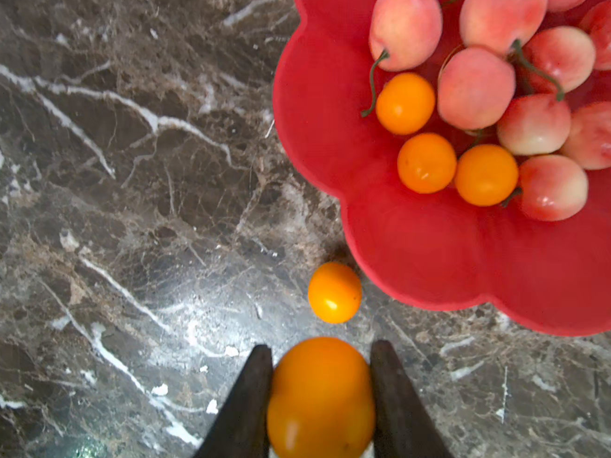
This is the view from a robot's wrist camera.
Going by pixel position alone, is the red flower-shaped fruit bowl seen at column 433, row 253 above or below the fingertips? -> The red flower-shaped fruit bowl seen at column 433, row 253 appears above the fingertips in the camera image.
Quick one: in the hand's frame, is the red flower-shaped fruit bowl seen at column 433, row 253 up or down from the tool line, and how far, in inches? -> Shift 0.9 in down.
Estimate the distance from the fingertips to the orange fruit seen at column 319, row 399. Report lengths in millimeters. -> Looks like 17 mm.
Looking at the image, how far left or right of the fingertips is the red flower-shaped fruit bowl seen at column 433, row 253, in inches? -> 2.4 in right.
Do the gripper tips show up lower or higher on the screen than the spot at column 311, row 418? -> In the frame, the gripper tips appear higher than the spot at column 311, row 418.
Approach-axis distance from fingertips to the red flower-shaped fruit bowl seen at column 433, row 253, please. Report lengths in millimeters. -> That'd be 78 mm.
